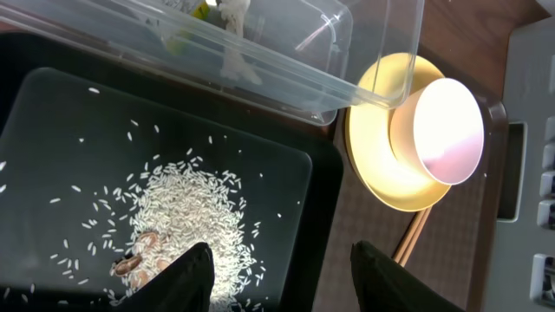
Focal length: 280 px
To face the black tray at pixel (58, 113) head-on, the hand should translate 16 cm left and 1 cm up.
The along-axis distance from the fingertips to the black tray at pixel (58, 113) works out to 13 cm.
